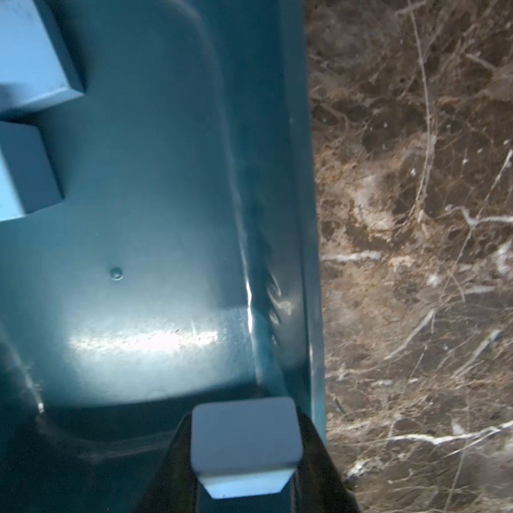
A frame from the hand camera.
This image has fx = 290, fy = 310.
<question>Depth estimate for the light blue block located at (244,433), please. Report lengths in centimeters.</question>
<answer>7.6 cm.</answer>
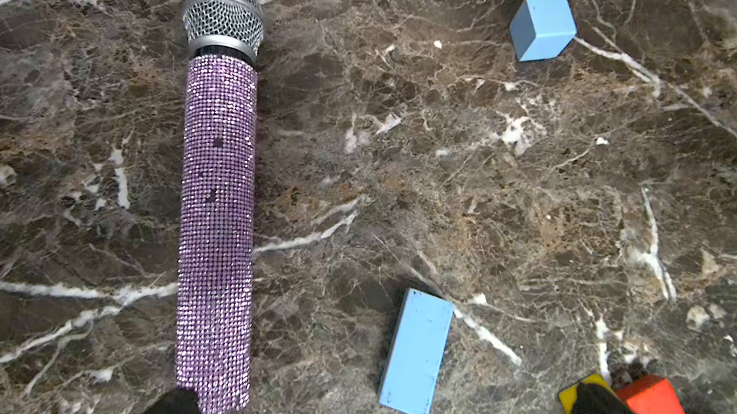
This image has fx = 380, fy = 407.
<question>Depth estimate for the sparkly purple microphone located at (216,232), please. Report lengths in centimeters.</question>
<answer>20.0 cm.</answer>
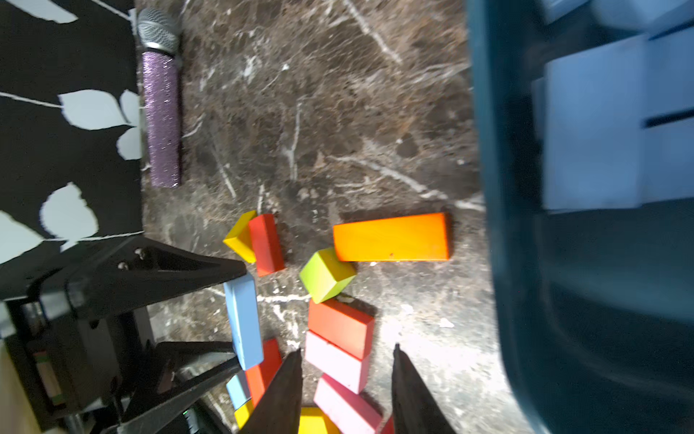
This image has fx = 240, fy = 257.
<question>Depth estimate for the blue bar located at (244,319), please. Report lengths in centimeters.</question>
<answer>16.0 cm.</answer>
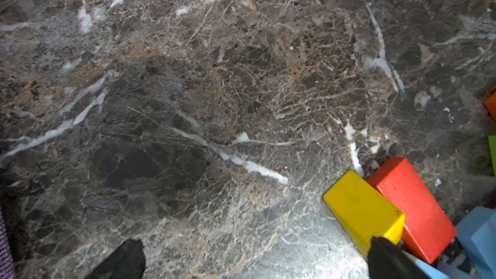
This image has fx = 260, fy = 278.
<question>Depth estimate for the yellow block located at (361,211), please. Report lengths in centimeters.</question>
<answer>16.2 cm.</answer>
